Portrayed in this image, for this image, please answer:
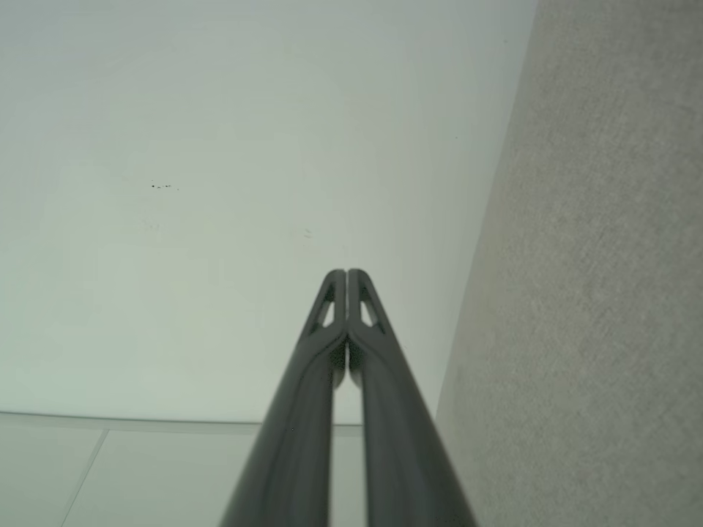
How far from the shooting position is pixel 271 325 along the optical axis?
799 mm

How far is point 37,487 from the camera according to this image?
2.419 feet

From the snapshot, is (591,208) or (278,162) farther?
(278,162)

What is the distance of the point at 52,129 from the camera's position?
0.562 metres

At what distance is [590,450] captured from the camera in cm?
21.1

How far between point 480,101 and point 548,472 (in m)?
0.470

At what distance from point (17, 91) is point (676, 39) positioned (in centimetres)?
79.3

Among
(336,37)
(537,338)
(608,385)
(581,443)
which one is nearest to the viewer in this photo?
(608,385)

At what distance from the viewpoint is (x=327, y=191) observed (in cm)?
60.8

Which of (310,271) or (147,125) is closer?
(147,125)

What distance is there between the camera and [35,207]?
0.644 metres

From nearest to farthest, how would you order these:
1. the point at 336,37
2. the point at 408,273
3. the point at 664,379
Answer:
the point at 664,379 < the point at 336,37 < the point at 408,273

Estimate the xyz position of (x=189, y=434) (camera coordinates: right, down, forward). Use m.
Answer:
(-0.443, 0.467, 0.959)

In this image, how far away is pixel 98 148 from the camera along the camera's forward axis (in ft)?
1.906

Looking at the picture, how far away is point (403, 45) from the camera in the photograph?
480 millimetres

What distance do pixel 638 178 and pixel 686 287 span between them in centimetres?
5.8

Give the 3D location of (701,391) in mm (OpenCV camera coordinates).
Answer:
(145, 53, 145)

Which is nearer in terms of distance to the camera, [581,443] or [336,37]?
[581,443]

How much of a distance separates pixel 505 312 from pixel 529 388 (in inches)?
2.82

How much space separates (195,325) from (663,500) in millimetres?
817

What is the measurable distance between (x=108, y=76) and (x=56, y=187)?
0.813 ft

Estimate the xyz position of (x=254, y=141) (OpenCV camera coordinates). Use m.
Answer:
(-0.155, -0.196, 0.564)

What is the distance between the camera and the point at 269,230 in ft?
2.162
